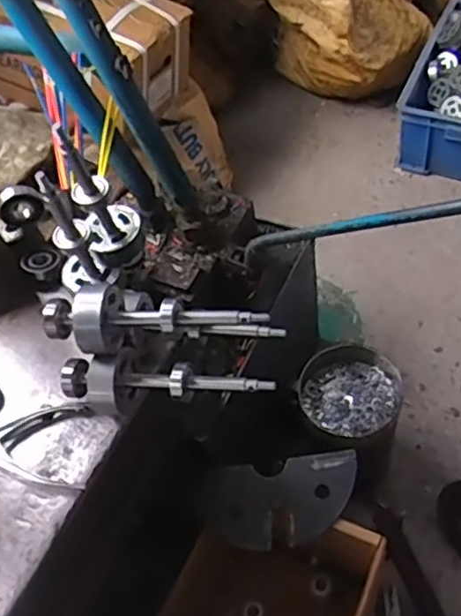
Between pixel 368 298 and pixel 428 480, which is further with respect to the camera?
pixel 368 298

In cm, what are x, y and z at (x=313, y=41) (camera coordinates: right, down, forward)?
(16.9, -53.5, 129.9)

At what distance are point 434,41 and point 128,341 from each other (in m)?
1.09

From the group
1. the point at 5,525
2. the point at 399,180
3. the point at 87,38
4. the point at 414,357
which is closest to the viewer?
the point at 5,525

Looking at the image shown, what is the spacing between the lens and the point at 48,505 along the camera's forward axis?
1.629 ft

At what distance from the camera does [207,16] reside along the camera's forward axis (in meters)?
1.41

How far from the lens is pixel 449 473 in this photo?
3.024 ft

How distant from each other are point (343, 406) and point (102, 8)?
75.0 cm

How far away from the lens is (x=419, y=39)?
1.36 metres

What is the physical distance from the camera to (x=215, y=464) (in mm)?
731

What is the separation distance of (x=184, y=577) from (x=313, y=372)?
12.07 inches

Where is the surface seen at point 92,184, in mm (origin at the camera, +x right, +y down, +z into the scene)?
(-112, -102, 549)

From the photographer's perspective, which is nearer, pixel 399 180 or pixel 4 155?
pixel 4 155

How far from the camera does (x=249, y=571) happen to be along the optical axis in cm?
84.2

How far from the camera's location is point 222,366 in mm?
745

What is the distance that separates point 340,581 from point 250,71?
112.5 centimetres

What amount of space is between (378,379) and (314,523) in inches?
8.22

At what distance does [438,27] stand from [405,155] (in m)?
0.28

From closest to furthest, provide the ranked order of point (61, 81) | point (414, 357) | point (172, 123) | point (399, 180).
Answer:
point (61, 81), point (414, 357), point (172, 123), point (399, 180)

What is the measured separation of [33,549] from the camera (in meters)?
0.48

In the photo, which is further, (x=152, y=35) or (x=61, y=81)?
(x=152, y=35)

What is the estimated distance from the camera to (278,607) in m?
0.82

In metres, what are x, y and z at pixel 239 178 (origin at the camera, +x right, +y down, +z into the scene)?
(0.021, -0.259, 1.310)
